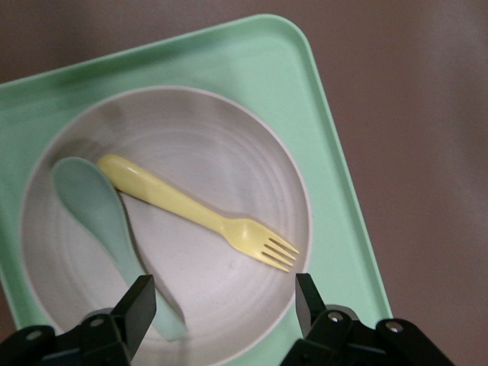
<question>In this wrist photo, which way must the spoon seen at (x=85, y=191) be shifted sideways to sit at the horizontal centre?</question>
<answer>Right</answer>
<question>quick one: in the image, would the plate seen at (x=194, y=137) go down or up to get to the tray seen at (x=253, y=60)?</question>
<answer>Up</answer>
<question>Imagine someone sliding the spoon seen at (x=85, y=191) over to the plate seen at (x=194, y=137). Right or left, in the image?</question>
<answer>Right</answer>
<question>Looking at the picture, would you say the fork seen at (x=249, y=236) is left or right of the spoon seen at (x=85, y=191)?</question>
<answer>Right</answer>
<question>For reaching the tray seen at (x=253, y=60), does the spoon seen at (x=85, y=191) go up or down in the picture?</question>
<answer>Up</answer>
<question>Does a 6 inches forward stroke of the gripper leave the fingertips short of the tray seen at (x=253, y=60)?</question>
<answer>No</answer>
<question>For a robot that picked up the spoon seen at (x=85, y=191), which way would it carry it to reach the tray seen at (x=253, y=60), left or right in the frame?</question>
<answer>Right</answer>
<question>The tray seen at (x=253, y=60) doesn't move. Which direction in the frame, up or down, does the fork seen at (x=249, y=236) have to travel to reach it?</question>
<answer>Up</answer>
